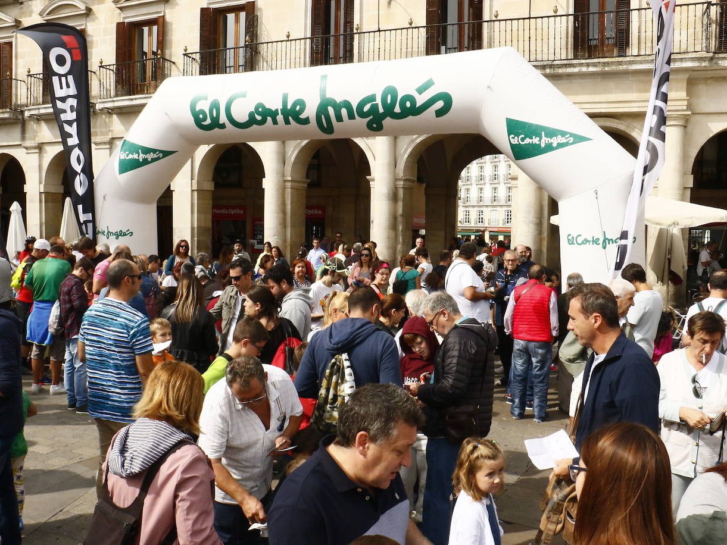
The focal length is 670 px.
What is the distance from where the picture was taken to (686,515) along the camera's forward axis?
7.36 ft

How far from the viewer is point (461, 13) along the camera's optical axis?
16195mm

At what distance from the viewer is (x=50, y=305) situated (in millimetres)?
8224

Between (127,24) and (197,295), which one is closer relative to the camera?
(197,295)

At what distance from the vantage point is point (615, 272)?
24.2 ft

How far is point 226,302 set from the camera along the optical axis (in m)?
6.66

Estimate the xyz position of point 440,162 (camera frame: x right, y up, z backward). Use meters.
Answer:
(2.69, 3.86, -23.41)

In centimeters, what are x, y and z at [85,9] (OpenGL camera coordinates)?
(-854, 807, -2025)

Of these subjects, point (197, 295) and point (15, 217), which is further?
point (15, 217)

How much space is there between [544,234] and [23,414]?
42.5 feet

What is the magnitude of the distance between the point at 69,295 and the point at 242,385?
4.99 metres

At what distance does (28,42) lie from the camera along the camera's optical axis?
70.1 ft

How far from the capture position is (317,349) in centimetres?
437

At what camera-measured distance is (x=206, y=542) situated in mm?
2677

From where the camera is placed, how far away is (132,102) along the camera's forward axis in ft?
62.5

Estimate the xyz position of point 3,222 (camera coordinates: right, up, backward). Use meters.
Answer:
(-14.54, 2.03, -26.59)

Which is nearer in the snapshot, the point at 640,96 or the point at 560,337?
the point at 560,337

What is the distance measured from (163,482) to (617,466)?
169 centimetres

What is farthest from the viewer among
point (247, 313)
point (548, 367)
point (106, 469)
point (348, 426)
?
point (548, 367)

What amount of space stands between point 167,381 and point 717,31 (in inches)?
570

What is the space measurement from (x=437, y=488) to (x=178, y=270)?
793 centimetres

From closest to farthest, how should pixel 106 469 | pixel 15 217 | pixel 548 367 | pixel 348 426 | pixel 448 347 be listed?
pixel 348 426 < pixel 106 469 < pixel 448 347 < pixel 548 367 < pixel 15 217

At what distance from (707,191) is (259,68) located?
559 inches
